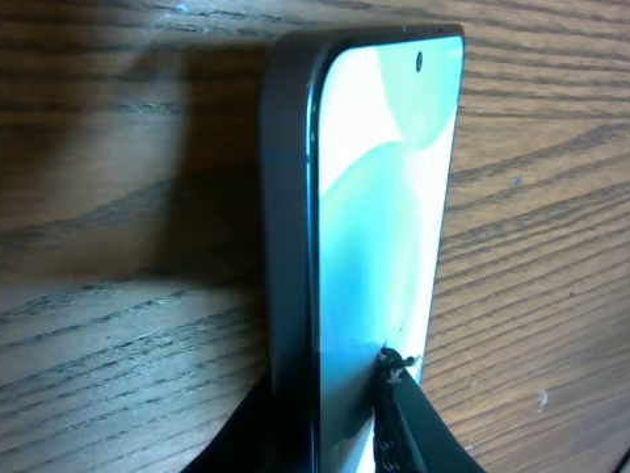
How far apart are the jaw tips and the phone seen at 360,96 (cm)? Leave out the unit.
6.3
